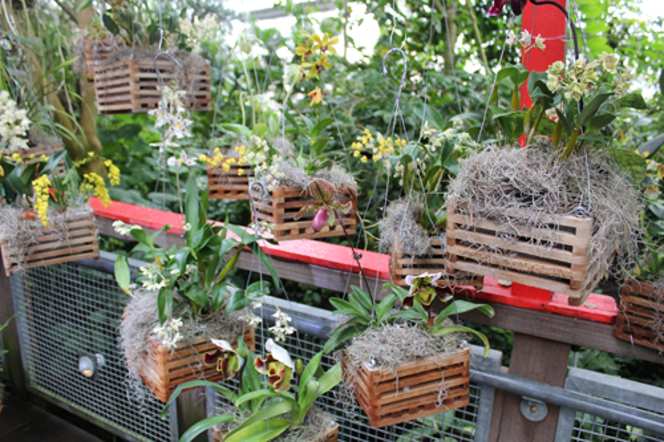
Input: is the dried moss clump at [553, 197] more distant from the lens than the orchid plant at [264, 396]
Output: nope
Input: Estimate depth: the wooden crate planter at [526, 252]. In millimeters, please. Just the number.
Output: 948
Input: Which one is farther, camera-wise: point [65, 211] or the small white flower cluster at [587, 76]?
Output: point [65, 211]
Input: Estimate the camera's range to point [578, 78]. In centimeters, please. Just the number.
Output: 91.6
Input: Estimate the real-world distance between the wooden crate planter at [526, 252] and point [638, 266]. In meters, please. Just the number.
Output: 0.330
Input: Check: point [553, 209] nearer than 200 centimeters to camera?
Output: yep
